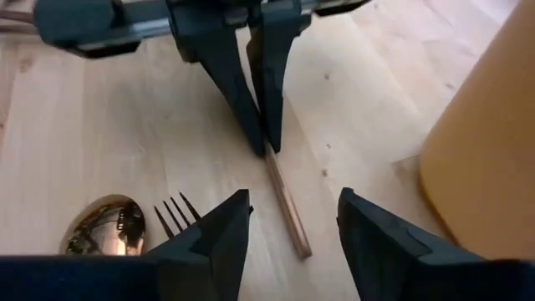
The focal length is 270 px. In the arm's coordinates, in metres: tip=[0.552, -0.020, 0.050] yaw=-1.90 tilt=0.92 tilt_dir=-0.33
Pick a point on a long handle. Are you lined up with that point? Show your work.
Long handle: pixel (294, 225)
Going straight down, the gripper lands at: (286, 233)
Offset right in the image ≈ 0.004 m
Offset up in the image ≈ 0.004 m
Image right, in the arm's axes = (cos(yaw), sin(yaw)) = (cos(-1.90), sin(-1.90)) = (-0.323, -0.946)
Image up, in the arm's axes = (-sin(yaw), cos(yaw)) = (0.946, -0.323)
Move = offset right × image right + offset up × image up = 0.004 × (-0.323, -0.946) + 0.004 × (0.946, -0.323) = (0.002, -0.005) m
Goal = tip + move = (0.552, -0.020) + (0.002, -0.005) = (0.554, -0.025) m
Length of the move = √(0.002² + (-0.005)²) = 0.005 m
Lined up (within 0.02 m)? 0.005 < 0.02, so yes
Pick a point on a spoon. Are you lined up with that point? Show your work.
Spoon: pixel (104, 232)
Going straight down, the gripper lands at: (286, 233)
Offset right in the image ≈ -0.099 m
Offset up in the image ≈ -0.004 m
Image right, in the arm's axes = (cos(yaw), sin(yaw)) = (cos(-1.90), sin(-1.90)) = (-0.323, -0.946)
Image up, in the arm's axes = (-sin(yaw), cos(yaw)) = (0.946, -0.323)
Move = offset right × image right + offset up × image up = -0.099 × (-0.323, -0.946) + (-0.004) × (0.946, -0.323) = (0.028, 0.095) m
Goal = tip + move = (0.552, -0.020) + (0.028, 0.095) = (0.580, 0.075) m
Length of the move = √(0.028² + 0.095²) = 0.099 m
Lined up (within 0.02 m)? 0.099 ≥ 0.02, so no
